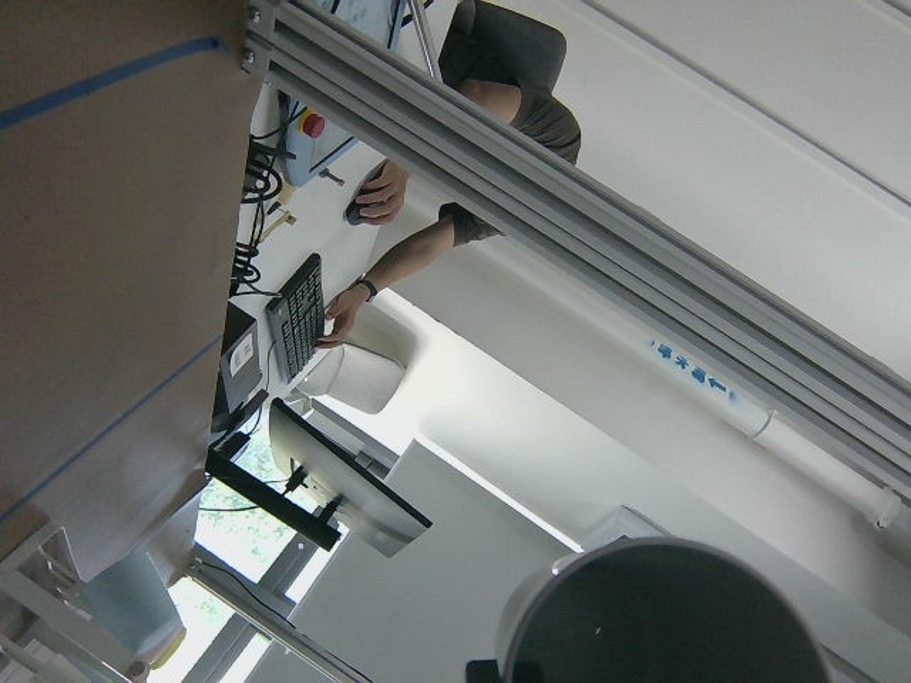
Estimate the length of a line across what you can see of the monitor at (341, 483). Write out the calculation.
True size: about 31.8 cm
Opposite edges: (269, 421), (409, 542)
Apparent size = sqrt((409 - 269)^2 + (542 - 421)^2) = 185 px
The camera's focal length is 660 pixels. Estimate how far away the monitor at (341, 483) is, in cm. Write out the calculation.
Depth = focal length * true size / apparent size = 660 * 31.8 / 185 = 113.4 cm
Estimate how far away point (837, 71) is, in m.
1.98
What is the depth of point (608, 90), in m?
2.33
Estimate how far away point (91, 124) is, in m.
0.40
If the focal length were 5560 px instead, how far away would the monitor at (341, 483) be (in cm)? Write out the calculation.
Depth = focal length * true size / apparent size = 5560 * 31.8 / 185 = 955.7 cm
